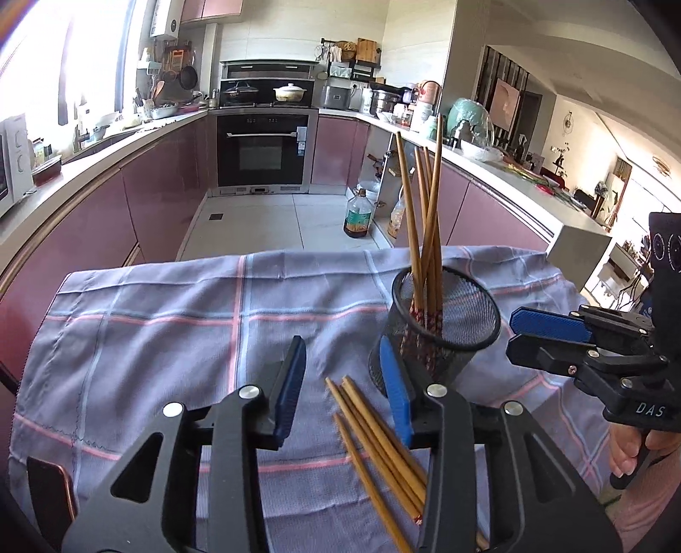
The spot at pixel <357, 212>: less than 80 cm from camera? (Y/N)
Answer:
N
